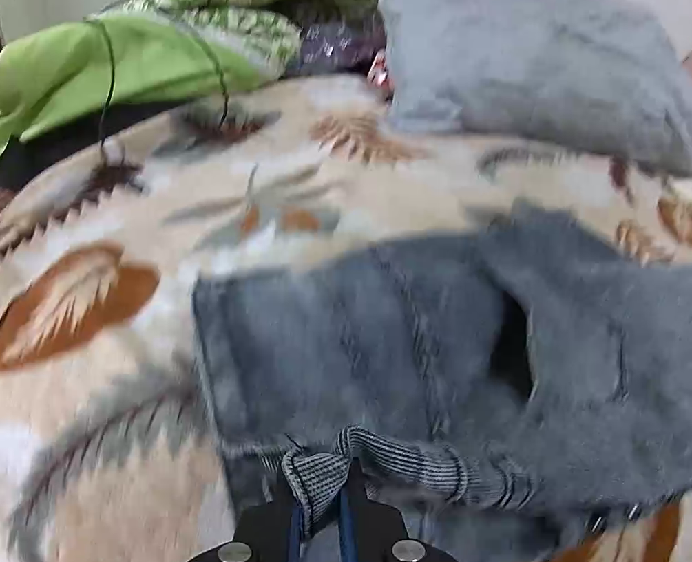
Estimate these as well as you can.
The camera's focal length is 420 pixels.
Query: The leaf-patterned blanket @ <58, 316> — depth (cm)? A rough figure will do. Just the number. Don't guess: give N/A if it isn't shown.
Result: 25
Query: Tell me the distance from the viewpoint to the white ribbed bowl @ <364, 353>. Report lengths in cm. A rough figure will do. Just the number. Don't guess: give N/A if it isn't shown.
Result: N/A
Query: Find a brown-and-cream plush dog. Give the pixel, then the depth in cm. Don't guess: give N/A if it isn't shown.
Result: N/A
